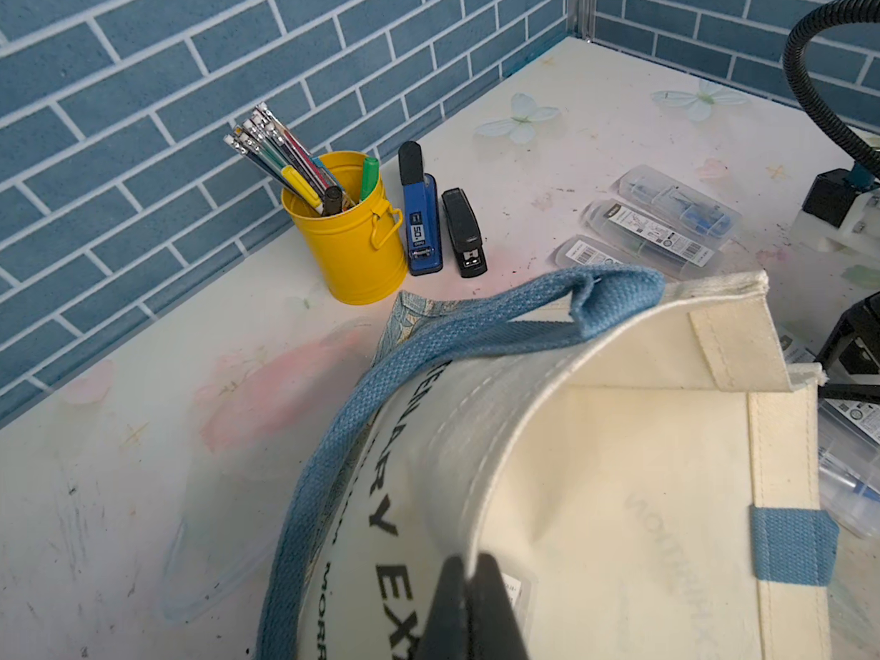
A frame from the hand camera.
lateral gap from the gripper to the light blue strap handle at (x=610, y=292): 3.8 centimeters to the right
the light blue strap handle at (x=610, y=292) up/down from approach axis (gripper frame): 2.9 centimeters up
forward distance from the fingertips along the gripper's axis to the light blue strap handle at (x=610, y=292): 5.2 centimeters
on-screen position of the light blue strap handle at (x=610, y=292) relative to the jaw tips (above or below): above
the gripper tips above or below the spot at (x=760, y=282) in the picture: below
